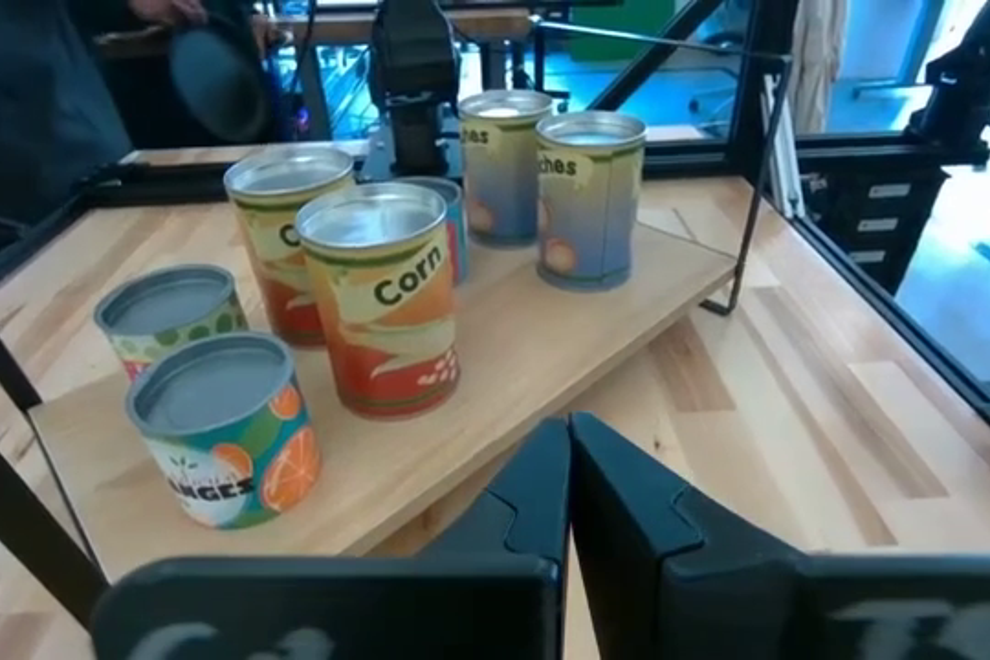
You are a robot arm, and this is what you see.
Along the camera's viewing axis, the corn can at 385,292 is 0.26 m out.
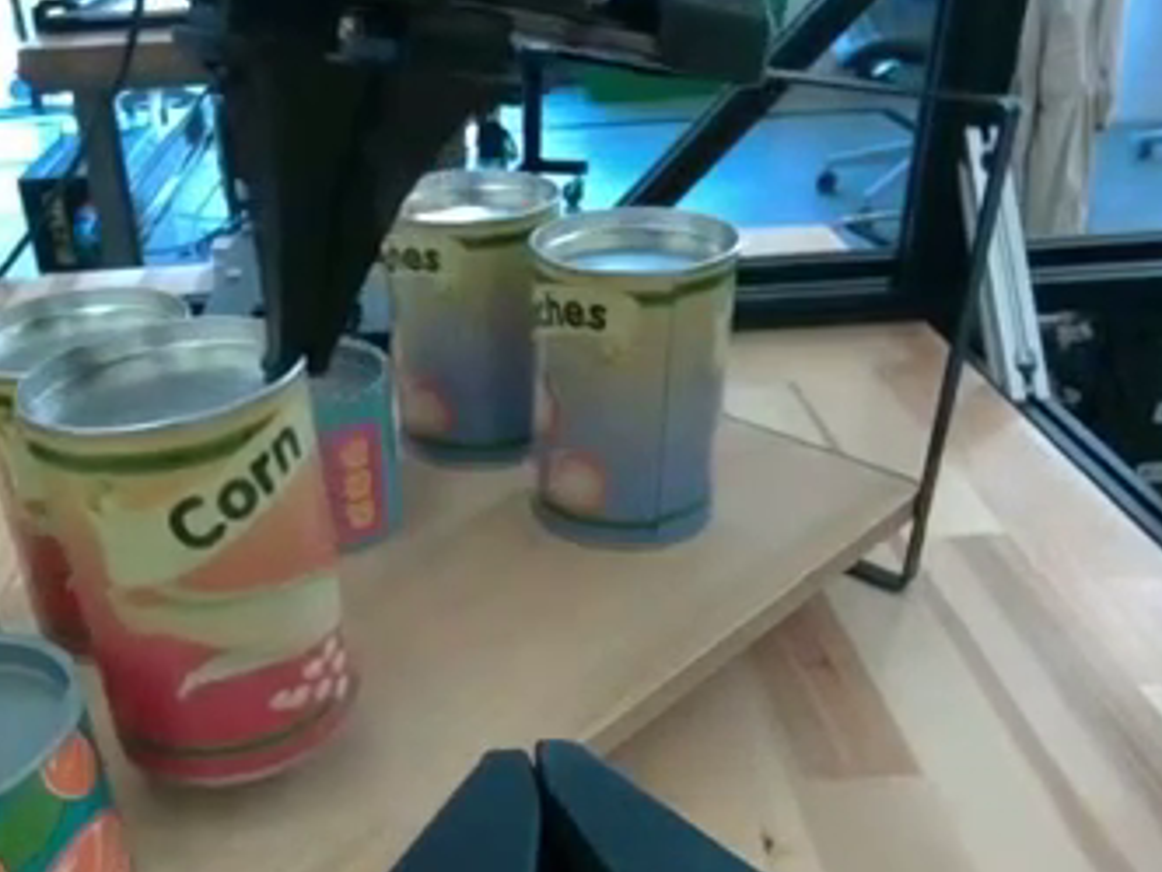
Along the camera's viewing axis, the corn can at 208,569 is 0.26 m out.
